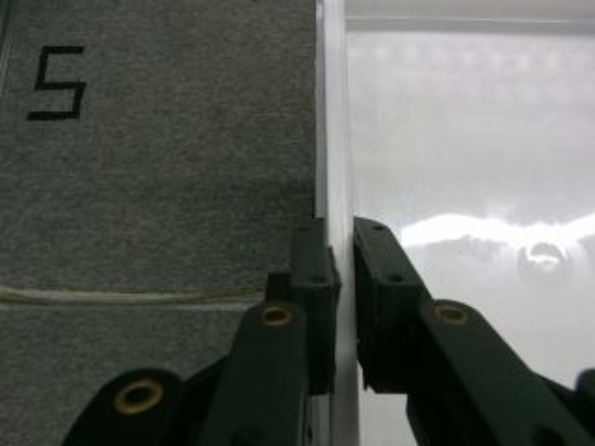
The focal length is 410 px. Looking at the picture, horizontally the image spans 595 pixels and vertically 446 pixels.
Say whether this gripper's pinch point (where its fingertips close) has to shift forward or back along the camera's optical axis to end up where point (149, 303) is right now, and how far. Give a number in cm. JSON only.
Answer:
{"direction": "forward", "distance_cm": 67.9}

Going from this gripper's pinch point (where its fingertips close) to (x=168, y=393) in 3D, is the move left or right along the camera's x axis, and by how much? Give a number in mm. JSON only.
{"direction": "left", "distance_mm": 30}

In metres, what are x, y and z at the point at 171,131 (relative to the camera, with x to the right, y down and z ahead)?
(-0.279, -0.205, 0.905)

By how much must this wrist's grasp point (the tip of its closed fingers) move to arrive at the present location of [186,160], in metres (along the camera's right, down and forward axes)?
(-0.252, -0.143, 0.770)

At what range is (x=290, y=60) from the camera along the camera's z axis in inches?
37.76

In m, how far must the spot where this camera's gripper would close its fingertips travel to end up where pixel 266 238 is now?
0.726

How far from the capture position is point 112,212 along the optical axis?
84.9 centimetres

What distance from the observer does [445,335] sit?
2.56 inches

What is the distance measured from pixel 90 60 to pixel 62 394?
736 mm

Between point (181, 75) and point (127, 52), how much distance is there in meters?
0.147

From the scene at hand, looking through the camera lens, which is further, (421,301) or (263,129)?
(263,129)

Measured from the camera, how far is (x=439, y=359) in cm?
6.2

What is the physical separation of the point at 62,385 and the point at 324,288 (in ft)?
2.806

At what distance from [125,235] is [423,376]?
85.0cm

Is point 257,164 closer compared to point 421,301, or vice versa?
point 421,301

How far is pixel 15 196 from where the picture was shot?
2.821 feet

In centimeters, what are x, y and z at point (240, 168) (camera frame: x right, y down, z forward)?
(-12.2, -11.9, 87.9)

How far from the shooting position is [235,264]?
2.682ft

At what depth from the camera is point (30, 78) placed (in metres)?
0.943

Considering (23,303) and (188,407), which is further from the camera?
(23,303)

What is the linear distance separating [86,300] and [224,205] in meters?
0.326

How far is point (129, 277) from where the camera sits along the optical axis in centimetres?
80.9

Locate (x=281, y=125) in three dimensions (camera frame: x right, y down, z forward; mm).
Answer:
(-35, -219, 909)

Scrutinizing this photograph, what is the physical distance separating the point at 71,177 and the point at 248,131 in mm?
392

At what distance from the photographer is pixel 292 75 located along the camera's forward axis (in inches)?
37.27
